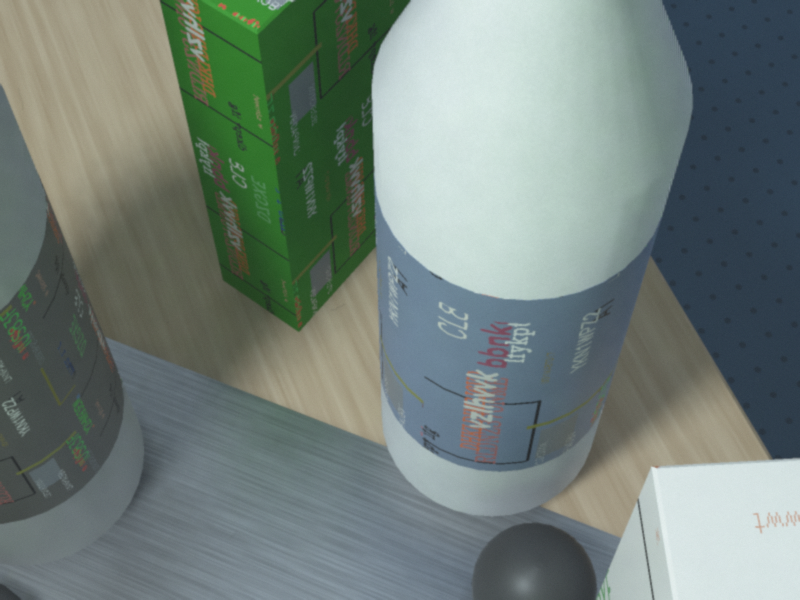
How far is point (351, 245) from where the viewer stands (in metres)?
0.497

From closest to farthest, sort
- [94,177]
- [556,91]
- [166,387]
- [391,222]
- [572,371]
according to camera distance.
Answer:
1. [556,91]
2. [391,222]
3. [572,371]
4. [166,387]
5. [94,177]

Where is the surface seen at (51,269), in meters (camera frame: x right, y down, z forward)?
(-0.090, -0.008, 0.349)

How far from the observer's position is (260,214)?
0.443 meters

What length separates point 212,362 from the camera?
495 millimetres

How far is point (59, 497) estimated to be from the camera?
41.9cm

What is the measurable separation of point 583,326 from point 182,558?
0.586 feet

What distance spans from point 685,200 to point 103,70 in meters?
0.790

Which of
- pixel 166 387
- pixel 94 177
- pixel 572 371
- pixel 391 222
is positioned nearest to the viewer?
pixel 391 222

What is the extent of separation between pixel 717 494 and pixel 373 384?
0.236 metres

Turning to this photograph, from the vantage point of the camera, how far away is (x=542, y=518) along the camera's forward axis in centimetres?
46.2

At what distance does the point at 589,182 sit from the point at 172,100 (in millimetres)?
297

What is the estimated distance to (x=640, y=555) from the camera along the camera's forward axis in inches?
11.25

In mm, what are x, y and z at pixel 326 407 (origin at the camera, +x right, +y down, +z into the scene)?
(-27, 39, 486)

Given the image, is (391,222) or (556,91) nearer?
(556,91)

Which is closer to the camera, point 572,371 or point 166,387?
point 572,371

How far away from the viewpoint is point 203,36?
37.6 cm

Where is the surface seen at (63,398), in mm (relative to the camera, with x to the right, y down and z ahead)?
(-96, 28, 383)

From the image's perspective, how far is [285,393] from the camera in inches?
19.25

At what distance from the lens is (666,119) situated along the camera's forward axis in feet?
0.991

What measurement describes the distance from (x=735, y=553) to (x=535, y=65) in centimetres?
10.6

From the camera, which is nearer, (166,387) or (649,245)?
(649,245)

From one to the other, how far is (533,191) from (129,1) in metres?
0.337
